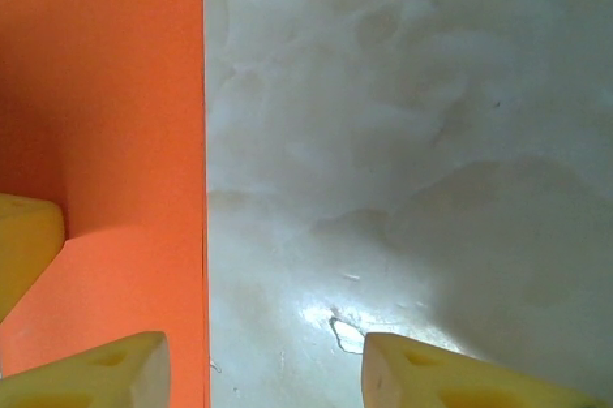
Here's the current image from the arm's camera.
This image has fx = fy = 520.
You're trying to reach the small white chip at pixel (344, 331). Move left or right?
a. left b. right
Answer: b
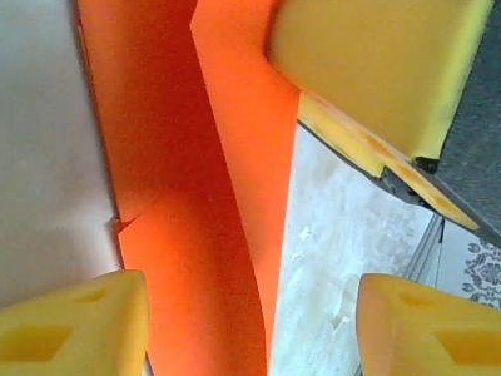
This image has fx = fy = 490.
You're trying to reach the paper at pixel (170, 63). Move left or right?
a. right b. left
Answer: b
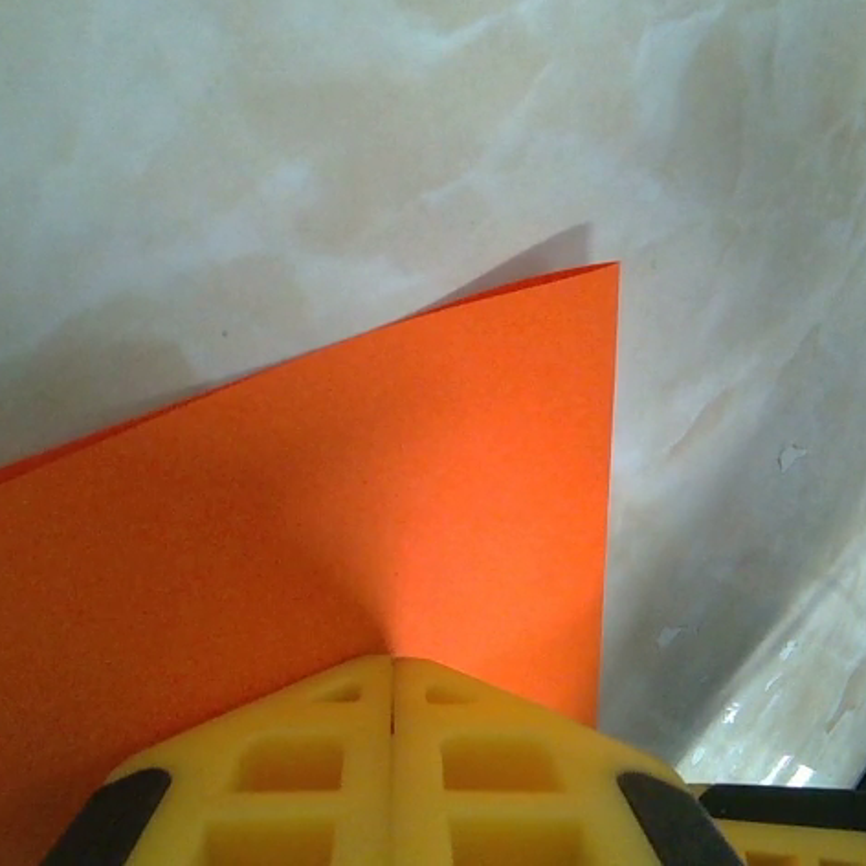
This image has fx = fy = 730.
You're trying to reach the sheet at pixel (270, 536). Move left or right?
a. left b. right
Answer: a
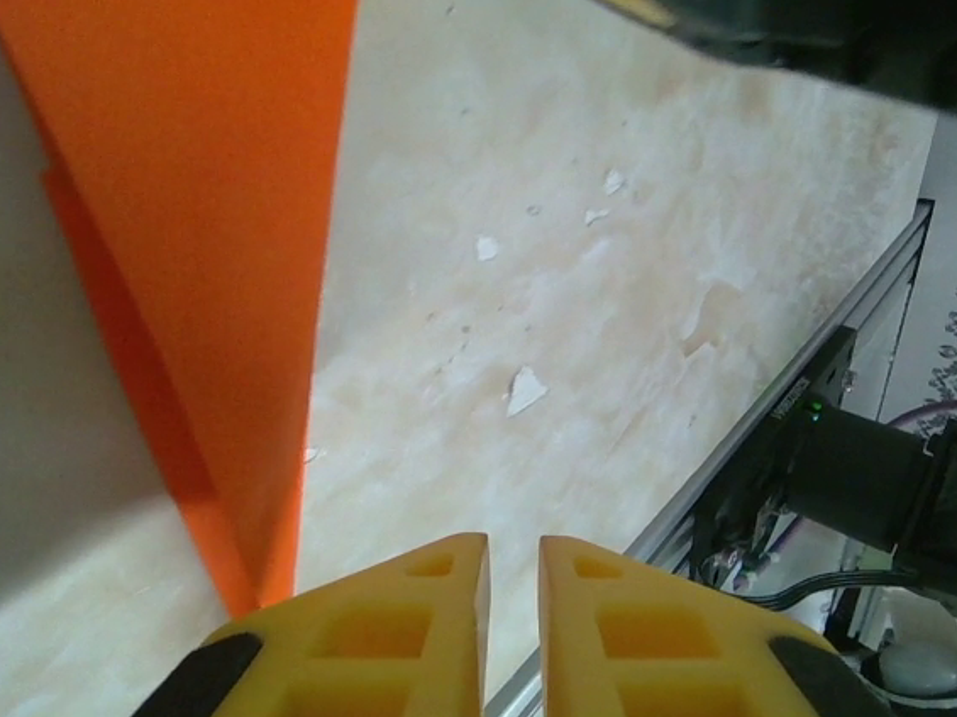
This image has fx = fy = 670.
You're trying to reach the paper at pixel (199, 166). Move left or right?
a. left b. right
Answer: a
